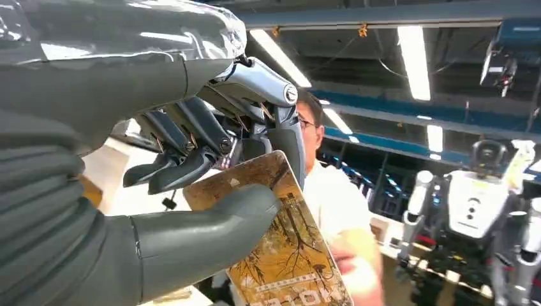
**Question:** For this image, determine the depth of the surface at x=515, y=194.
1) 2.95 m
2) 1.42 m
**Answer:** 2

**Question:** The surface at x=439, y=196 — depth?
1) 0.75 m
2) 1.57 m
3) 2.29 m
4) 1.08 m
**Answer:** 2

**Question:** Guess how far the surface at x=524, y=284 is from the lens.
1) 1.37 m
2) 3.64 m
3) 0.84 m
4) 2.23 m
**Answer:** 1

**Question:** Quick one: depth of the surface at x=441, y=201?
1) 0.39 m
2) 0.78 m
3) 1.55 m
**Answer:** 3

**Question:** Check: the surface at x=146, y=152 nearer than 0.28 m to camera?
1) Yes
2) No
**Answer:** 2

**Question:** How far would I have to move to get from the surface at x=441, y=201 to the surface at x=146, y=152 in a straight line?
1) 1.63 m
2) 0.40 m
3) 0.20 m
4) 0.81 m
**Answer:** 1

